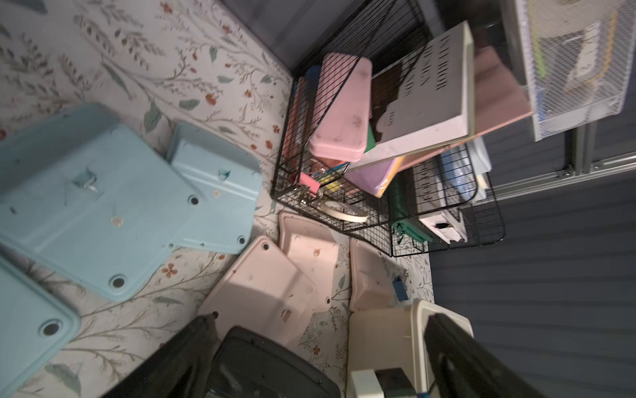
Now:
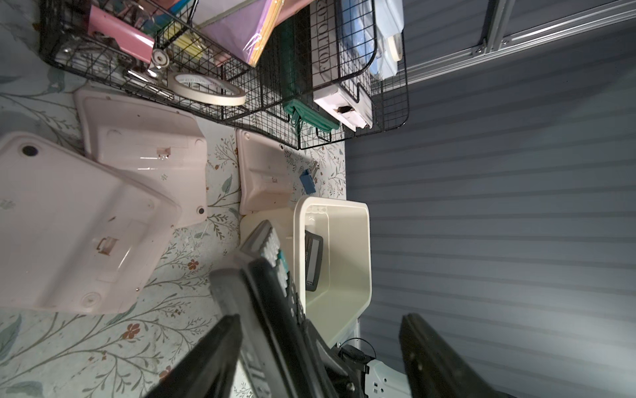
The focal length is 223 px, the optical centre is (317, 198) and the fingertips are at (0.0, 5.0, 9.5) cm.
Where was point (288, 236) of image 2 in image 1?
[405, 335]
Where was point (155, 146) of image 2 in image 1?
[313, 247]
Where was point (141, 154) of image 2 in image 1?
[306, 252]
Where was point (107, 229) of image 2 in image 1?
[288, 302]
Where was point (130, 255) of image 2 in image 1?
[295, 326]
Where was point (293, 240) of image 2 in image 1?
[412, 340]
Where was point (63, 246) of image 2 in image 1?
[266, 310]
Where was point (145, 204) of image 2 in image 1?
[308, 288]
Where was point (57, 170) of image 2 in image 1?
[273, 259]
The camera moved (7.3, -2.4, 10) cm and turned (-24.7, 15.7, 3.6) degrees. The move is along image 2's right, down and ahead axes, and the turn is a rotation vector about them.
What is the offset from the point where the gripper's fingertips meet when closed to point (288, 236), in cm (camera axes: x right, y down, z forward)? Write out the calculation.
Match in image 1: (405, 335)
Lens distortion: small
With the camera's turn undone = (405, 335) rotated by (24.7, -15.7, -3.6) degrees = (336, 217)
Parallax in x = 336 - 288 = 48 px
Pixels from centre = 336 - 317 = 19 px
Depth = (focal length * move right - pixels from centre * move ahead) / parallax = (223 * 7.3 - 19 * 10) / 48 = (1627.9 - 190) / 48 = 1437.9 / 48 = 30.0 cm
Right of the camera ≈ -3.9 cm
Down from the camera ≈ 4.8 cm
Offset = (right, down, depth) - fingertips = (-3.9, 4.8, 30.0) - (0.0, 5.0, 9.5) = (-3.9, -0.2, 20.5) cm
Between the fingers? no
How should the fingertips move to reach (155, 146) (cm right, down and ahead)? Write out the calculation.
Match in image 1: (313, 247)
Lens distortion: small
With the camera's turn undone = (313, 247) rotated by (24.7, -15.7, -3.6) degrees = (249, 151)
Parallax in x = 249 - 155 = 94 px
Pixels from centre = 249 - 317 = -68 px
Depth = (focal length * move right - pixels from centre * move ahead) / parallax = (223 * 7.3 - (-68) * 10) / 94 = (1627.9 - (-680)) / 94 = 2307.9 / 94 = 24.6 cm
Right of the camera ≈ -17.9 cm
Down from the camera ≈ -5.5 cm
Offset = (right, down, depth) - fingertips = (-17.9, -5.5, 24.6) - (0.0, 5.0, 9.5) = (-17.9, -10.5, 15.1) cm
Between the fingers? no
